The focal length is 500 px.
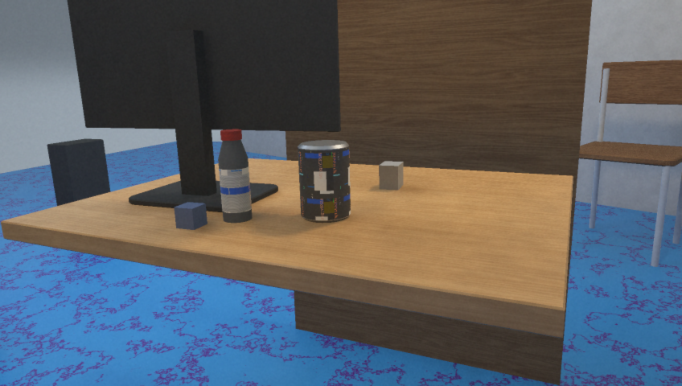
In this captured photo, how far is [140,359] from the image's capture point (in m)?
1.523

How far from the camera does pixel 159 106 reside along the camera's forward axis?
87.6 centimetres

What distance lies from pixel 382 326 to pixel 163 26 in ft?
3.510

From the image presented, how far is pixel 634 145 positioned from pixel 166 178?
223.0cm

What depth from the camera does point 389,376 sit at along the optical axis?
140.0 cm

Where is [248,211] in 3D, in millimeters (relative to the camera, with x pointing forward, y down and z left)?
(732, 28, 135)

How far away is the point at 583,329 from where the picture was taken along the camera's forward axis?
5.329ft

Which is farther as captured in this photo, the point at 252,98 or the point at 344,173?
the point at 252,98

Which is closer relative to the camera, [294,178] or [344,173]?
[344,173]

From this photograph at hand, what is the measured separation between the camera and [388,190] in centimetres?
89.3

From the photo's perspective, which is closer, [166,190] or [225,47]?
[225,47]

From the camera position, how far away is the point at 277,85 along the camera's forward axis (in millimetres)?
785

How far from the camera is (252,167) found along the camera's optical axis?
1159 mm

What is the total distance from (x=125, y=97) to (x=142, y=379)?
0.890 m

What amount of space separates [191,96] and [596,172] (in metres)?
2.345

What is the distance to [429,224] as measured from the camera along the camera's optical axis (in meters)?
0.690

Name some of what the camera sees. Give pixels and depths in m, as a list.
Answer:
- cube (191, 215): 0.691 m
- bottle (234, 178): 0.708 m
- can (324, 180): 0.693 m
- block (391, 175): 0.895 m

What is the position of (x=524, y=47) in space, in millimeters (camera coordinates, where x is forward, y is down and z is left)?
(1193, -349, -439)
